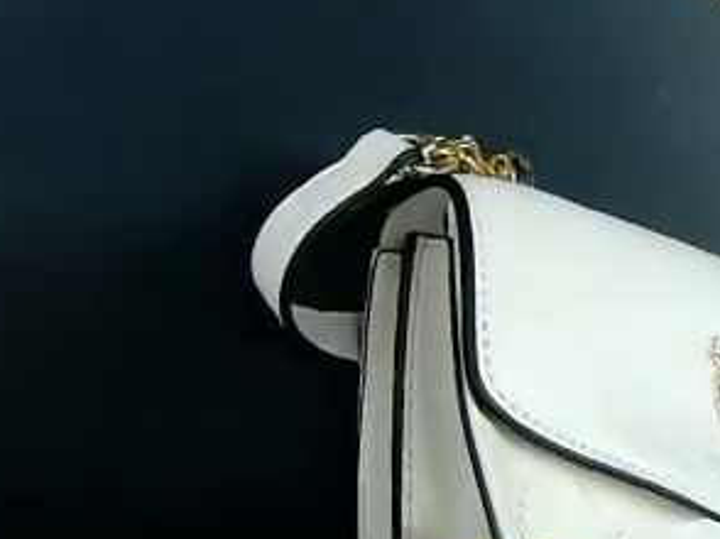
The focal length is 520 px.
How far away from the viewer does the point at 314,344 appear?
14.7 cm

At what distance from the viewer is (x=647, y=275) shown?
0.126 metres

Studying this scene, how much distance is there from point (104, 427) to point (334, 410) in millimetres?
68

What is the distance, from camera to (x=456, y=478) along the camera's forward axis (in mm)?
109

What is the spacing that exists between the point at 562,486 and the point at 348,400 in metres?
0.067

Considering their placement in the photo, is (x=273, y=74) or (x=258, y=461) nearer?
(x=258, y=461)

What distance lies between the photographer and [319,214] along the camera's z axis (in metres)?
0.138

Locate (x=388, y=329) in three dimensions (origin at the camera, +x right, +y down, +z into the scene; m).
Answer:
(0.007, 0.015, 0.128)

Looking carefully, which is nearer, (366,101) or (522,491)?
(522,491)

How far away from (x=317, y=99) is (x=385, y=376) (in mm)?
102

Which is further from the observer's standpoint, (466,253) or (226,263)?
(226,263)

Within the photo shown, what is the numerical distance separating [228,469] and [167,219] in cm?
7.3

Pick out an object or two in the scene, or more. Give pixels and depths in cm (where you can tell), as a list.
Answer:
- bag (588,395): 10.7 cm
- gold chain (461,155)

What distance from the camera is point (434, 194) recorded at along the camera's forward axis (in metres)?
0.125

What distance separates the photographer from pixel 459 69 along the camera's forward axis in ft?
0.665

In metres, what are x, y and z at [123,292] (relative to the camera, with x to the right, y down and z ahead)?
(-0.069, 0.004, 0.138)

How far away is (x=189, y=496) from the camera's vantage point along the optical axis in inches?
5.03

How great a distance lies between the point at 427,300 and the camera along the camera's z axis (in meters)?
0.122
